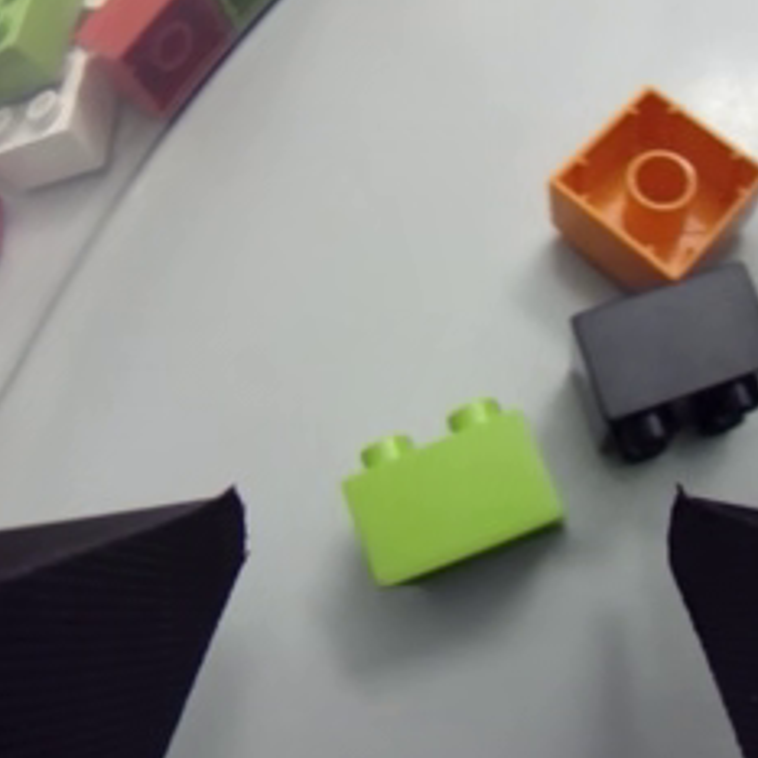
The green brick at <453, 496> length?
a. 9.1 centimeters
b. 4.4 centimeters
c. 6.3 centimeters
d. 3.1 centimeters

d

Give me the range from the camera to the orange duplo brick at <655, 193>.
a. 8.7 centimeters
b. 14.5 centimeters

b

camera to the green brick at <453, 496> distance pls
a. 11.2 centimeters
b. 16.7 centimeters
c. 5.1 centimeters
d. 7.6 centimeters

a

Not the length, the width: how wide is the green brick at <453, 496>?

1.8 centimeters

